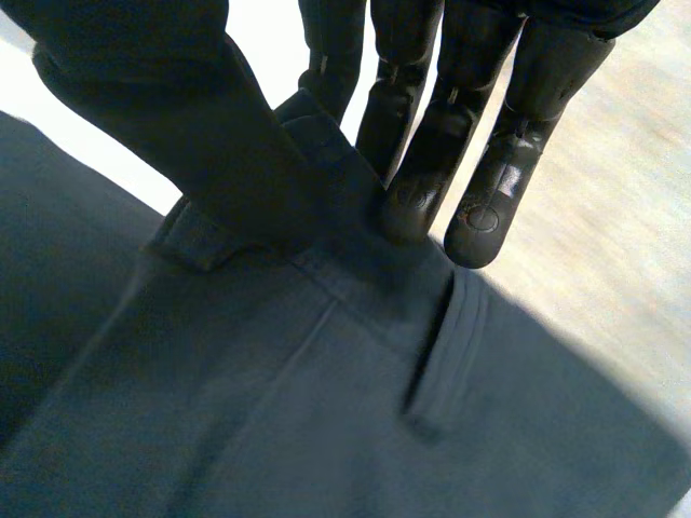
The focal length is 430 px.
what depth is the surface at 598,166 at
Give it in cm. About 67.6 cm
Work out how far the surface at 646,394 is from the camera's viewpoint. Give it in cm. About 55.1 cm
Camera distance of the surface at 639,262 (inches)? About 23.6 in
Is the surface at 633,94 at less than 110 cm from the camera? Yes
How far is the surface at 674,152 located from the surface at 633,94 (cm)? About 12.6 cm
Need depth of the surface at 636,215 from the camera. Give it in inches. About 24.5 in
